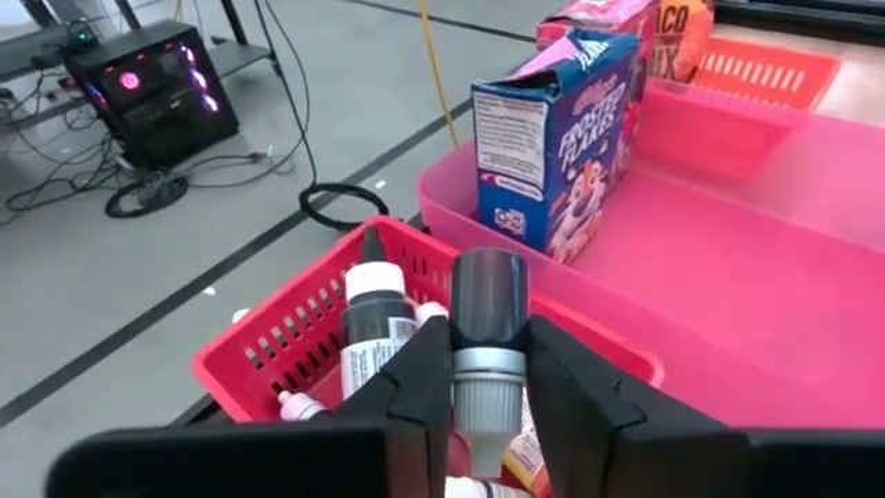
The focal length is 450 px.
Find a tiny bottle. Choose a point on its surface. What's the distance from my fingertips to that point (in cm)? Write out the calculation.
Where the fingertips would meet: pixel (487, 331), depth ≈ 11.0 cm
Tiny bottle: pixel (379, 313), depth ≈ 19.1 cm
Forward = object depth - fingertip depth = 19.1 - 11.0 = 8.1 cm
Right of the fingertips ≈ -3.8 cm
Down from the fingertips ≈ 0.6 cm
Distance = √(forward² + right² + down²) = √(8.1² + (-3.8)² + 0.6²) = 9.0 cm
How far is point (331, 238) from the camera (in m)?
1.544
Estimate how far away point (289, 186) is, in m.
1.785
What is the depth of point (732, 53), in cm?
34.6
